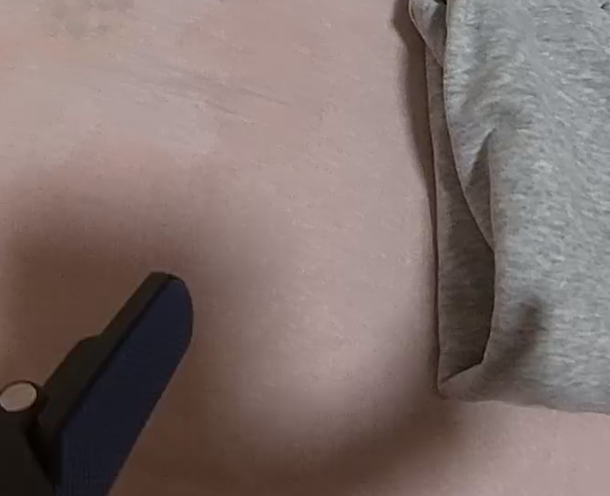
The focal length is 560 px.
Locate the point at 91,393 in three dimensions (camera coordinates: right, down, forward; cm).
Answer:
(-3.5, 2.4, 8.4)

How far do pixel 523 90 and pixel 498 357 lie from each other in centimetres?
8.6

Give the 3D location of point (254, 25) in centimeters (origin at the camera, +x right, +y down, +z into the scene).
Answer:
(-2.1, -7.9, 19.4)

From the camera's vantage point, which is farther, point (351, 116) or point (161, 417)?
point (351, 116)

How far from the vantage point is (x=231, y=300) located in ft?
0.562

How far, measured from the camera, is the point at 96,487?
8.1 cm

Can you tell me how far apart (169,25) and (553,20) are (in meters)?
0.144

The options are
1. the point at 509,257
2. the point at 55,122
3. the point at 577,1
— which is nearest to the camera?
the point at 509,257

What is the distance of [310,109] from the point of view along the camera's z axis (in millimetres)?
191

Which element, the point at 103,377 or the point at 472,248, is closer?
the point at 103,377

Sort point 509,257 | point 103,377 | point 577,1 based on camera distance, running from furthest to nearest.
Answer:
point 577,1, point 509,257, point 103,377

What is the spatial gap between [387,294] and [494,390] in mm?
46

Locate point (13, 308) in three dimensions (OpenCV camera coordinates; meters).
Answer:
(-0.090, 0.023, 0.156)

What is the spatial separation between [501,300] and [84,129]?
0.139 m

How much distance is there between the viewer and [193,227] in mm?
174

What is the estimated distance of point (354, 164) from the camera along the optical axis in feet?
0.619

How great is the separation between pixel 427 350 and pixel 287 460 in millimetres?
58

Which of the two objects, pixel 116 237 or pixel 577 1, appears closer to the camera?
pixel 116 237

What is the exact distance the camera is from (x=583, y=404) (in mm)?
149

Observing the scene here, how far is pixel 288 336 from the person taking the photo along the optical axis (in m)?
0.171

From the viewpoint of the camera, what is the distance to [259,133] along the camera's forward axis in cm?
18.5

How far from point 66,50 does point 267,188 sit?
0.283 feet

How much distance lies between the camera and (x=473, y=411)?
0.586 feet
